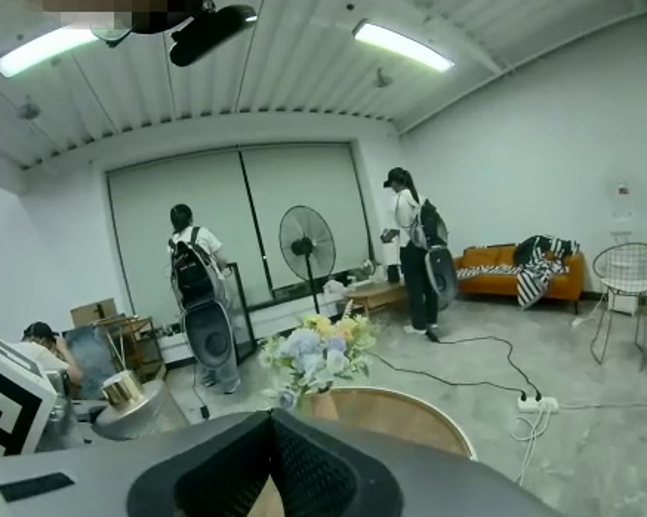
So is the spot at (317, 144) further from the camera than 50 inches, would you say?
yes

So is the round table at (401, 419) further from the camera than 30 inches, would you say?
no

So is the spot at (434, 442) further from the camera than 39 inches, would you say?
no

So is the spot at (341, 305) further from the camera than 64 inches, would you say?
yes

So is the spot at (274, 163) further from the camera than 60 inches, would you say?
yes

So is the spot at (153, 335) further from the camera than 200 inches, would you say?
no

